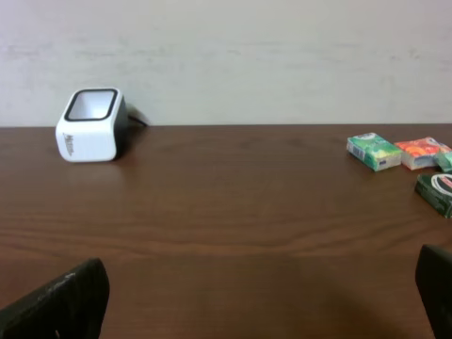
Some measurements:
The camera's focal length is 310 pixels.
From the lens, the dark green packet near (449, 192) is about 38.2 cm away.
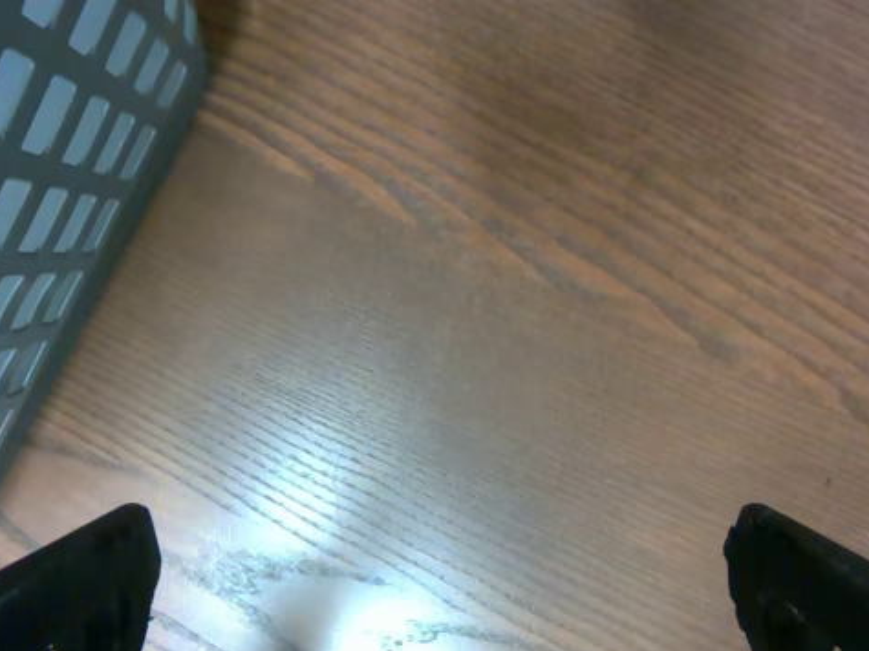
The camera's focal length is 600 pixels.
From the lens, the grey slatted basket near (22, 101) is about 17.7 cm away.
